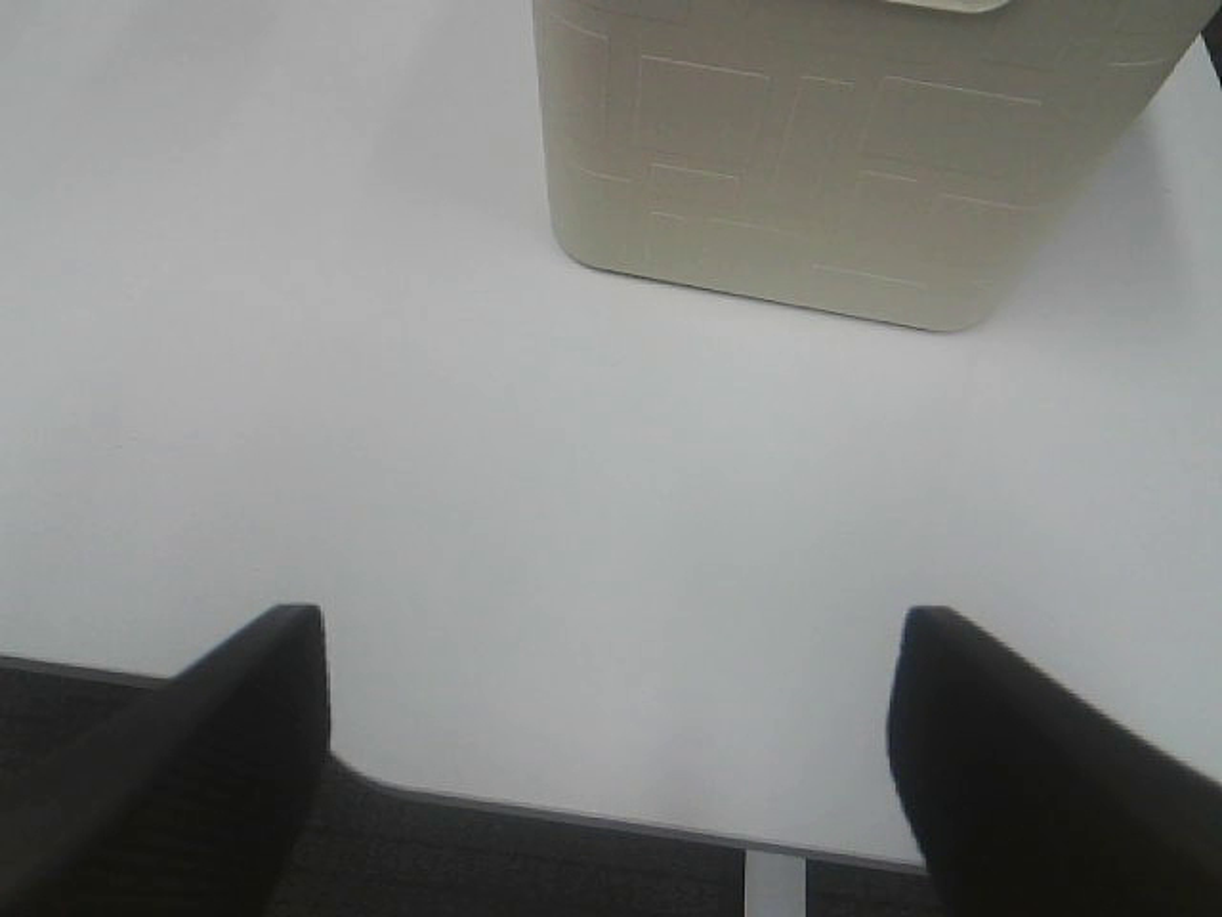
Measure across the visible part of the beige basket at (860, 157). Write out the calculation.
True span: about 22.3 cm
Opposite edges: (548, 165), (1093, 165)
Span in pixels = 1093 - 548 = 545 px
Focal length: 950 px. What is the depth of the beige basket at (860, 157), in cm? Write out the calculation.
Distance from the camera = focal length * true span / span in pixels = 950 * 22.3 / 545 = 38.9 cm
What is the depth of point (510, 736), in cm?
34.8
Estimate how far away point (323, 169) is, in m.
0.519
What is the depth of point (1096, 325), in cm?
49.4
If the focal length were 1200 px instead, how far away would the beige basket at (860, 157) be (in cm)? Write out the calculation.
Distance from the camera = focal length * true span / span in pixels = 1200 * 22.3 / 545 = 49.1 cm
